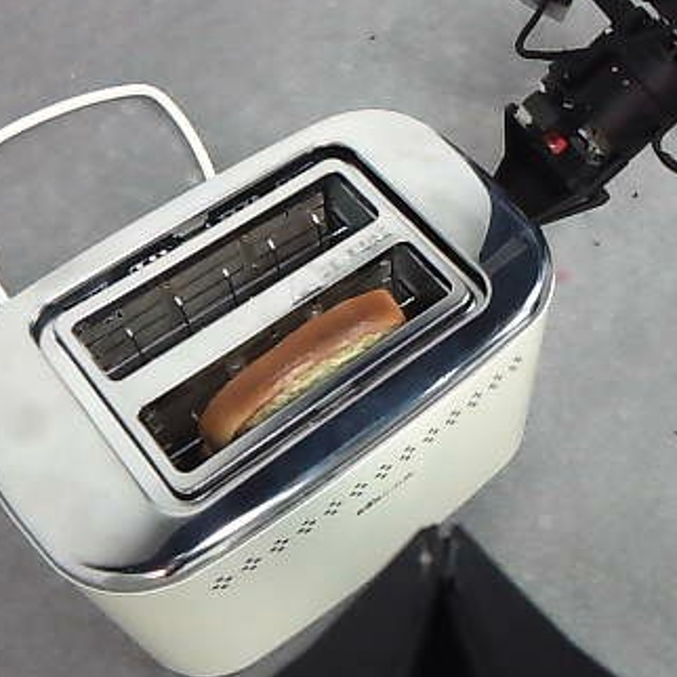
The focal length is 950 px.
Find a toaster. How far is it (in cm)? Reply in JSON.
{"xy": [211, 547], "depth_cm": 35.7}
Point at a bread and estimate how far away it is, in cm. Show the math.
Position in the image: (329, 341)
Opposite edges: (199, 428), (394, 298)
Apparent size = √((394 − 199)² + (428 − 298)²) = 234 px
Real size ≈ 10.0 cm
Distance from the camera = focal length × real size ÷ apparent size = 950 × 10.0 ÷ 234 = 40.6 cm
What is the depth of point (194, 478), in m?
0.368
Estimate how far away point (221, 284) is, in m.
0.453
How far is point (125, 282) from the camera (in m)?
0.419
